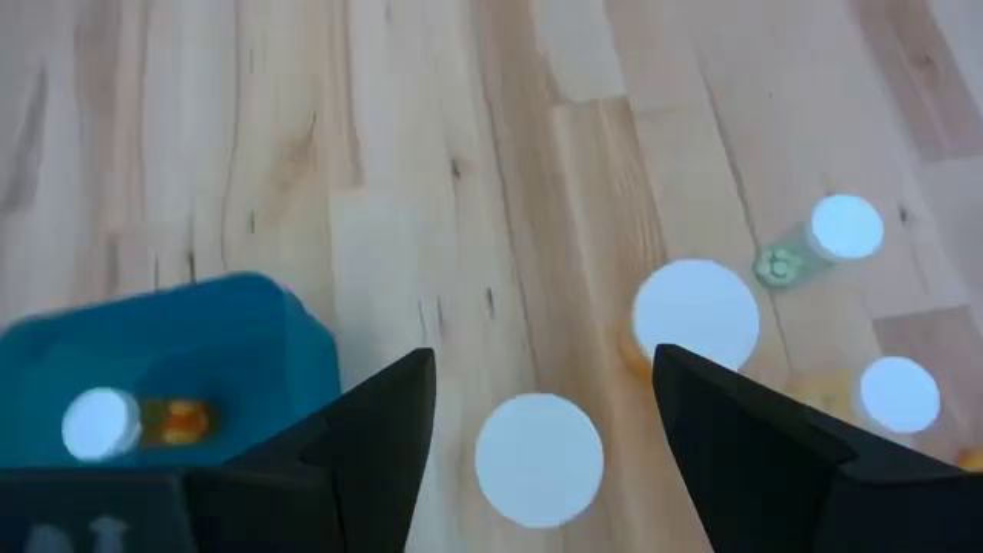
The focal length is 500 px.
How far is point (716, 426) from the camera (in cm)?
7.9
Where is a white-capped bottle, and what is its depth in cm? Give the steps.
Pixel: (538, 455)
Endpoints: (475, 460), (604, 460)
Apparent span = 604 − 475 = 129 px
Actual span ≈ 4.6 cm
Depth = focal length × actual span / apparent span = 500 × 4.6 / 129 = 17.8 cm
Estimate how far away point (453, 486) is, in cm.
23.8
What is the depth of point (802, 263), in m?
0.22
